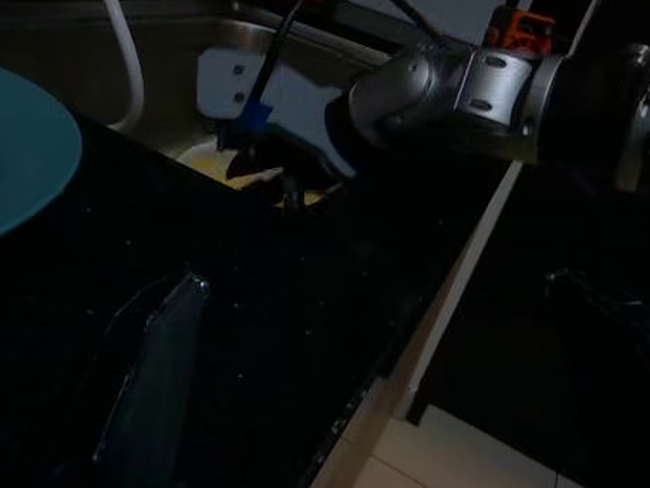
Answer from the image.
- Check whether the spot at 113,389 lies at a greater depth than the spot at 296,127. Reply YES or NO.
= NO
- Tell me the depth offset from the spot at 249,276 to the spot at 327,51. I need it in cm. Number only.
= 55.9
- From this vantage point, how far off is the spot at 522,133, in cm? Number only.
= 31.7
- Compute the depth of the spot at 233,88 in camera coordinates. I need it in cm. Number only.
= 34.8
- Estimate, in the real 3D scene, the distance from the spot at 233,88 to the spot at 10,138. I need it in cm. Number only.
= 13.4
